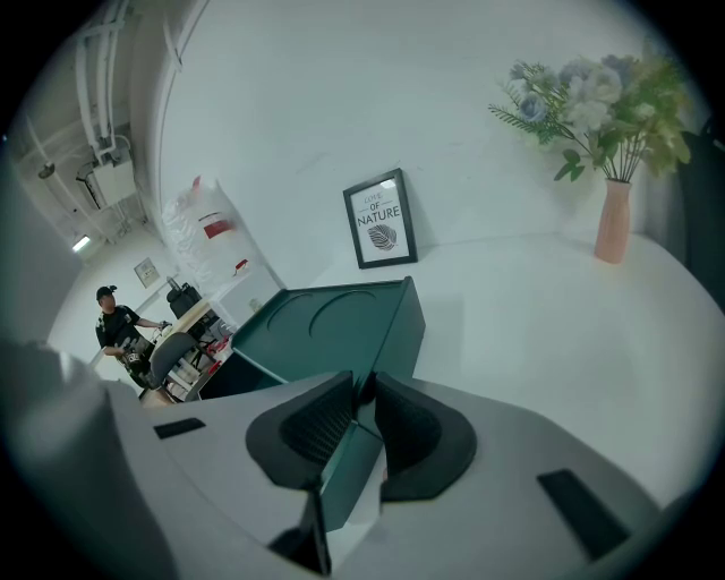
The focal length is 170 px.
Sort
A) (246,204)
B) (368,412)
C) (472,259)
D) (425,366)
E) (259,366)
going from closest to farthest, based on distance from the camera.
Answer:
(368,412)
(259,366)
(425,366)
(472,259)
(246,204)

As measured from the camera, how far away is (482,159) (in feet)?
0.78

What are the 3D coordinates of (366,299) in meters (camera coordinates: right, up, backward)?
(0.003, -0.013, -0.193)

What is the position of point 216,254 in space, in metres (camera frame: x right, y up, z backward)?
(-0.650, 0.151, -0.618)

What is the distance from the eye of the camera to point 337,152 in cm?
34.4

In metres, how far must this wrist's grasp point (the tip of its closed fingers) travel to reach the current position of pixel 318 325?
0.09

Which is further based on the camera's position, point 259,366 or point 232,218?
point 232,218

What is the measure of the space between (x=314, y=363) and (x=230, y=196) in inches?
33.77

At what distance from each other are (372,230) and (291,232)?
0.34m

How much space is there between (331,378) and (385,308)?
0.08 meters

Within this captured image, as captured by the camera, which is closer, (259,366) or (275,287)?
(259,366)

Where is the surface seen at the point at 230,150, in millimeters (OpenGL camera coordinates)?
(-499, 519, -440)

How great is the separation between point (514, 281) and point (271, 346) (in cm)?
34.2

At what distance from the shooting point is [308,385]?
8.4 cm

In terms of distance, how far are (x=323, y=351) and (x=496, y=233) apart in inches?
15.74

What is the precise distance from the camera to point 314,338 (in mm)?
169

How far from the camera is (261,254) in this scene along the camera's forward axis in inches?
29.62

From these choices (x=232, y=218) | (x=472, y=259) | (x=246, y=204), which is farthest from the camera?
(x=232, y=218)

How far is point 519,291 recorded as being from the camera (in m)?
0.19

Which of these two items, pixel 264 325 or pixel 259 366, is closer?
pixel 259 366

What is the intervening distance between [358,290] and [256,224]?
2.197ft

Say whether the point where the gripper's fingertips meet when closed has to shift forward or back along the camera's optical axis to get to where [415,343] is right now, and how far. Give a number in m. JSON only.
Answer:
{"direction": "forward", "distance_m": 0.059}

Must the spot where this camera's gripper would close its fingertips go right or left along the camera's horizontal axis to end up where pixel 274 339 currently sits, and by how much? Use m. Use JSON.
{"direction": "left", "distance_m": 0.102}

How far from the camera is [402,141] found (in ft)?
0.92

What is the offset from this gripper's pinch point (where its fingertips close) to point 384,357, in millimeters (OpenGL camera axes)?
(22, 2, -14)

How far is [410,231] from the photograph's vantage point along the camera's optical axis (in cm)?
34.5

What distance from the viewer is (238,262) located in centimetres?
70.4
